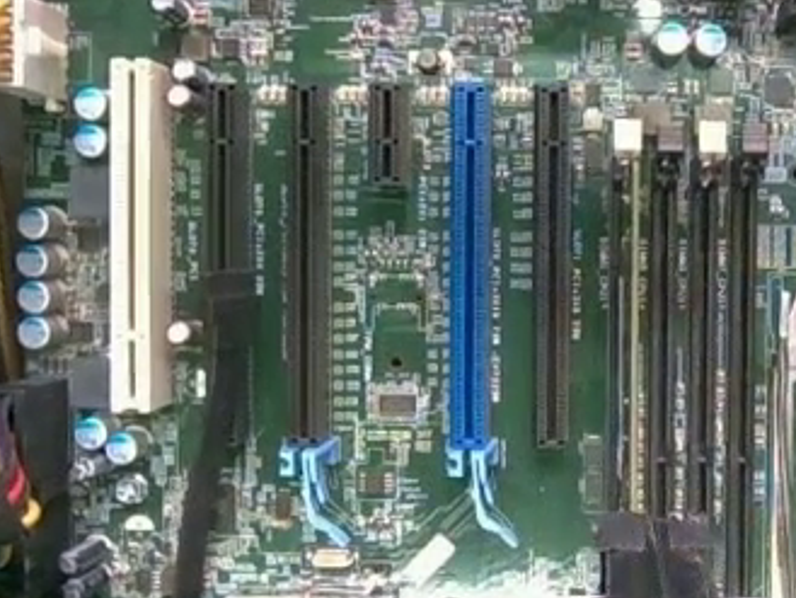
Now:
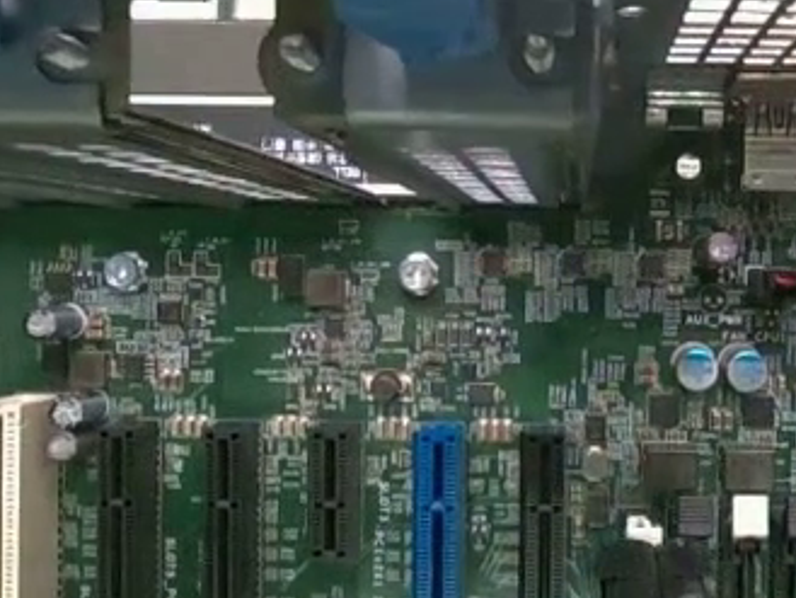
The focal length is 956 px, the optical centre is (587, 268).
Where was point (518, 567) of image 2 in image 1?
[532, 202]
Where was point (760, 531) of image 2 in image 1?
[721, 149]
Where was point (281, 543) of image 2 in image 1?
[346, 187]
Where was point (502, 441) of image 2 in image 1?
[519, 105]
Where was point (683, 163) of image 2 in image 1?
out of view
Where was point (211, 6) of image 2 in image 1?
out of view
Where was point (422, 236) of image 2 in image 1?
out of view
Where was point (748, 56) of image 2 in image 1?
out of view
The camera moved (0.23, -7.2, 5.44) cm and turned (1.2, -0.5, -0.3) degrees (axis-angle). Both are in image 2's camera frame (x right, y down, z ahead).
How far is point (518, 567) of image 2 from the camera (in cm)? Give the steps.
Match in image 1: (532, 202)
Lens distortion: small
With the camera's turn undone = (532, 202) rotated by (-1.2, 0.5, 0.3) degrees = (541, 222)
Parallax in y = 222 - 567 = -345 px
Pixels from centre = 222 - 268 = -46 px
Depth = (focal length · move down - pixels from centre · move ahead) / parallax = (956 · (-7.2) - (-46) · 5.44) / (-345) = (-6883.2 - (-250.24)) / (-345) = -6632.96 / (-345) = 19.2 cm
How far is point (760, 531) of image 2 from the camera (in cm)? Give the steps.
Match in image 1: (721, 149)
Lens distortion: small
With the camera's turn undone = (721, 149) rotated by (-1.2, 0.5, 0.3) degrees = (730, 170)
Parallax in y = 170 - 531 = -361 px
Pixels from centre = 170 - 268 = -98 px
Depth = (focal length · move down - pixels from centre · move ahead) / parallax = (956 · (-7.2) - (-98) · 5.44) / (-361) = (-6883.2 - (-533.12)) / (-361) = -6350.08 / (-361) = 17.6 cm
